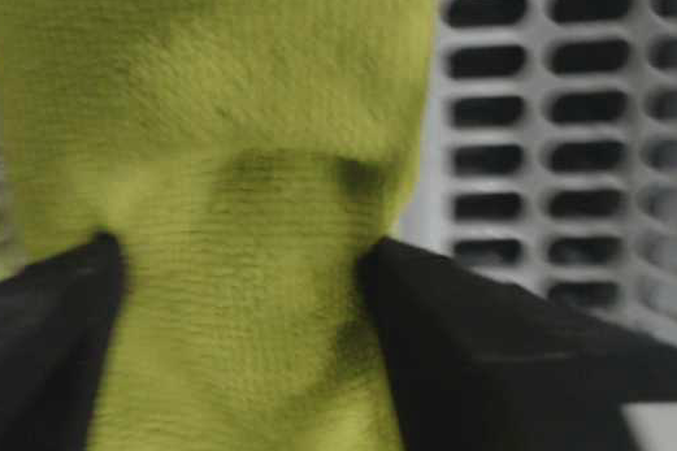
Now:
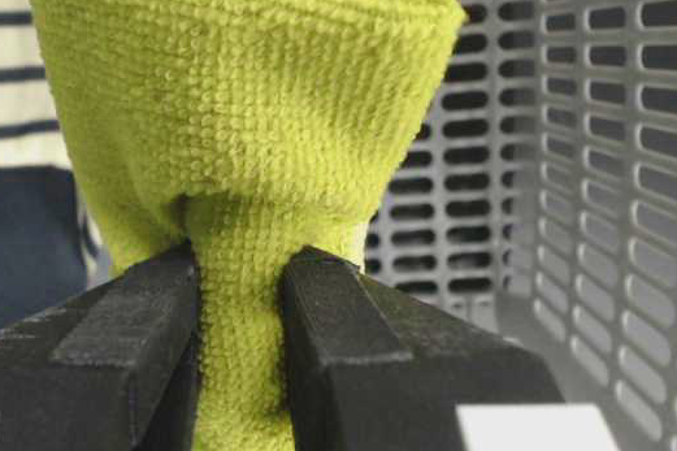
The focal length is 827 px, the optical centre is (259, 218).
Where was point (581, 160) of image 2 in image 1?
out of view
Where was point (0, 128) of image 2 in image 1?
out of view
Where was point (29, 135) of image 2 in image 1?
out of view
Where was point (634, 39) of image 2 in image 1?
out of view
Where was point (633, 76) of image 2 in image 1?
out of view
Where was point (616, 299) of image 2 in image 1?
out of view
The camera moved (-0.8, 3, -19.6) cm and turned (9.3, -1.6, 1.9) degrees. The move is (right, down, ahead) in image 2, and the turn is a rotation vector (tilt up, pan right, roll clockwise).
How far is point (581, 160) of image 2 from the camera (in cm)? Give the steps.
Same point in image 1: out of view, so can't triangulate
Estimated depth ≈ 37.8 cm
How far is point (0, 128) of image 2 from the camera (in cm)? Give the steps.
Same point in image 1: out of view, so can't triangulate
Estimated depth ≈ 30.2 cm
